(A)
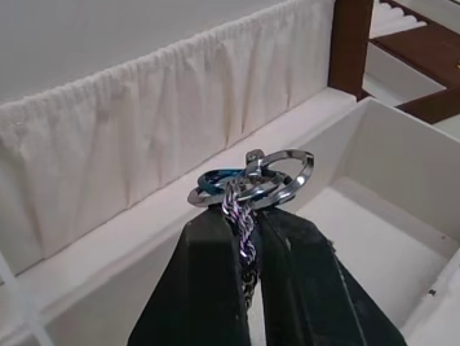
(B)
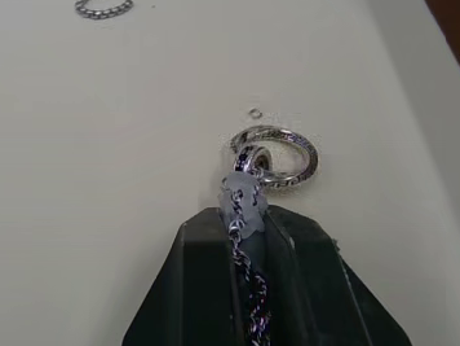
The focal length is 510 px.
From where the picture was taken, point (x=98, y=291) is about 9.6 cm away.
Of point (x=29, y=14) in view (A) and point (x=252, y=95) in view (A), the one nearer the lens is point (x=29, y=14) in view (A).
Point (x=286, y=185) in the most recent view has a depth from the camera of 11.4 cm.
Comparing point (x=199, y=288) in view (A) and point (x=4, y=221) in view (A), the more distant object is point (x=4, y=221) in view (A).
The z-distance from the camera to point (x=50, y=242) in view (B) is 10.1 cm.
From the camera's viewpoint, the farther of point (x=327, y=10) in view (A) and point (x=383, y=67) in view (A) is point (x=383, y=67) in view (A).
